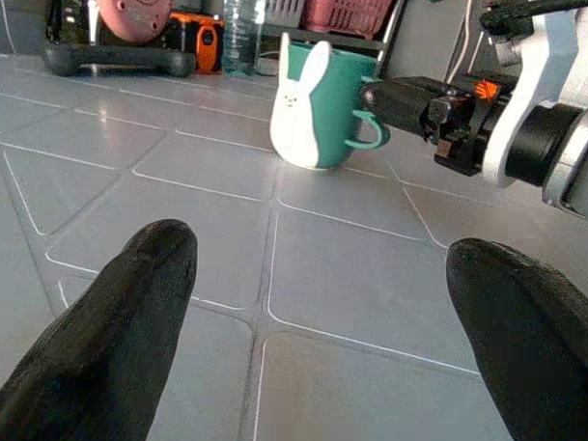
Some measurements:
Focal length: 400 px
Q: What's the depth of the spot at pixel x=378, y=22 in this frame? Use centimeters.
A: That's 95.3 centimeters.
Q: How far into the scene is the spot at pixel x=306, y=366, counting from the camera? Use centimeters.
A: Somewhere near 15.1 centimeters.
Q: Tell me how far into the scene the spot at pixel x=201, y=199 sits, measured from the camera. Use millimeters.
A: It's about 255 millimeters away.
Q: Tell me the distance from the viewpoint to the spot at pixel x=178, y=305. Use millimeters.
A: Somewhere near 87 millimeters.
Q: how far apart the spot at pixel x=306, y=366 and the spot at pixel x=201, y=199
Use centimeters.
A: Close to 14.2 centimeters.
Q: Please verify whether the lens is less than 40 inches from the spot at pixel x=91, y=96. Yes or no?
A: yes
